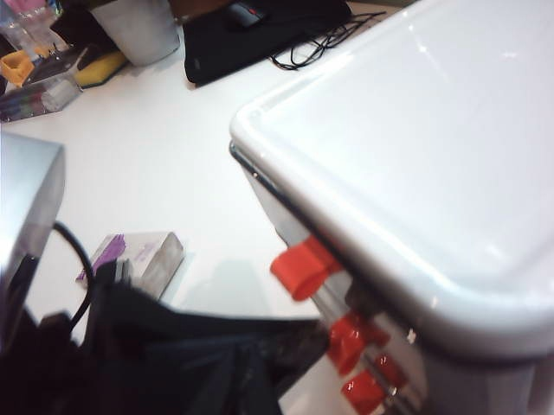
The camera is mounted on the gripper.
depth check: point [63, 92] vs point [308, 41], which is farther
Point [63, 92] is the farther one.

Compare point [135, 337] with point [403, 169]: which one is closer to the camera?
It's point [403, 169].

Okay, point [400, 266] versus point [310, 42]: which one's closer to the camera?
point [400, 266]

From where this photo was taken, how far away is point [503, 211]?
Looks like 0.088 m.

How distant is point [308, 41] from point [135, 337]?
Just about 0.570 m.

